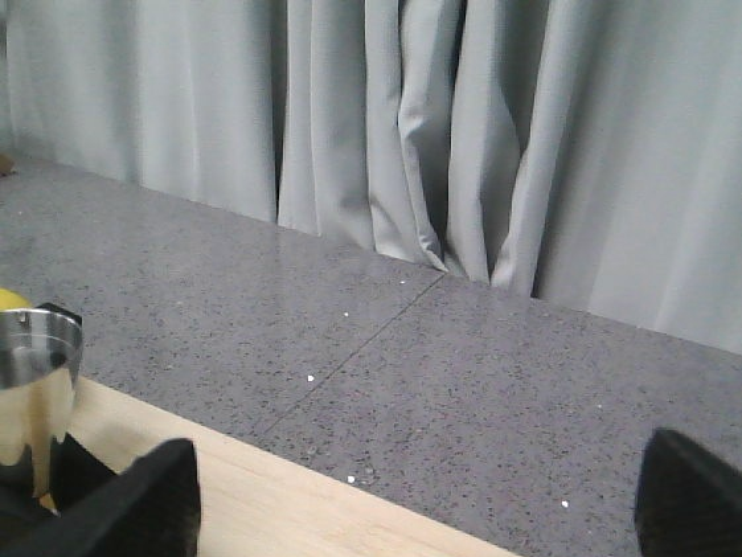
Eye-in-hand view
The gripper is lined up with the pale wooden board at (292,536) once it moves six centimetres left and thirteen centimetres down.
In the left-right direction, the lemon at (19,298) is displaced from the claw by twenty-one centimetres left.
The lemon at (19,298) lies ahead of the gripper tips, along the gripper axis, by twenty-three centimetres.
